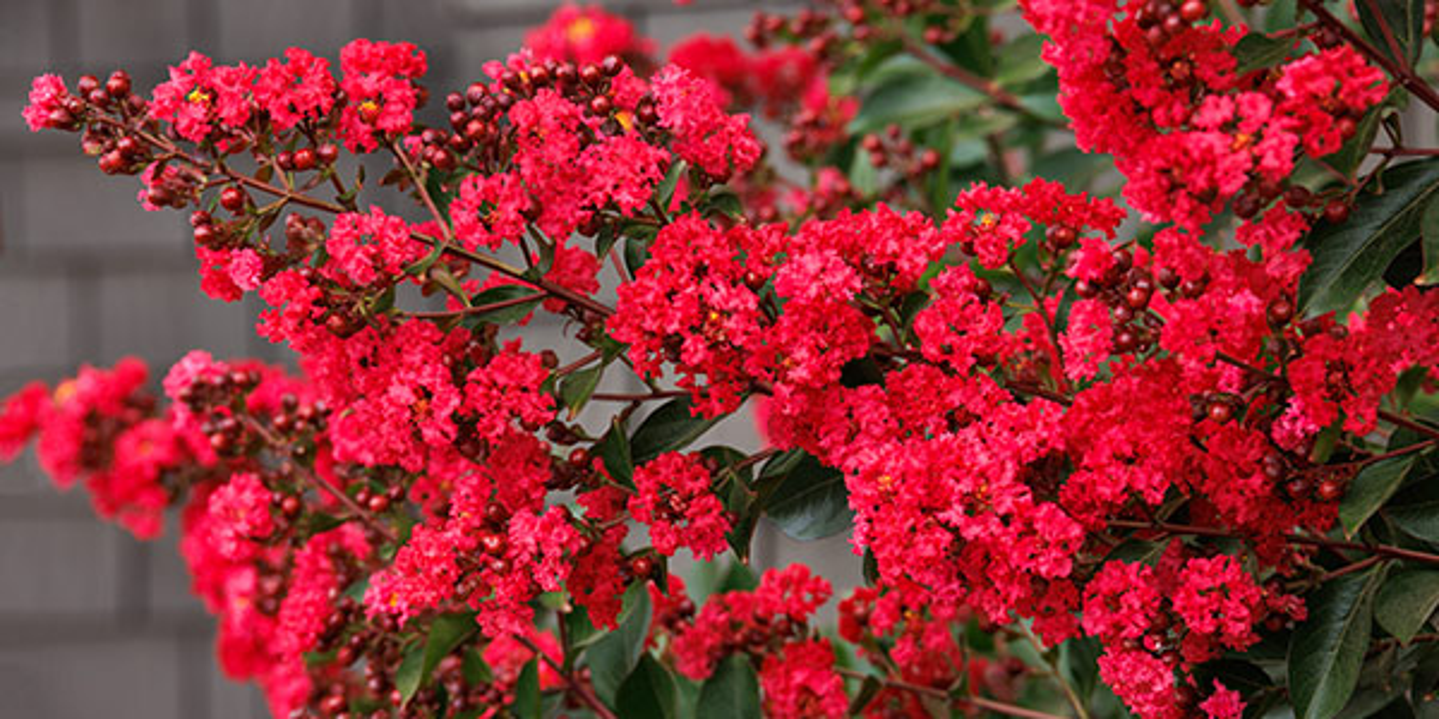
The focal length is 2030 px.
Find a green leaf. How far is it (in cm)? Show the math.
Location: (914, 104)
Opposite edges: (855, 116), (982, 94)
Apparent size = √((982 − 855)² + (116 − 94)²) = 129 px
Actual size ≈ 6.0 cm
Distance = focal length × actual size / apparent size = 2030 × 6.0 / 129 = 94.4 cm
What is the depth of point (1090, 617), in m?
0.617
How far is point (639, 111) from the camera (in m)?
0.650
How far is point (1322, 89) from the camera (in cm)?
57.9
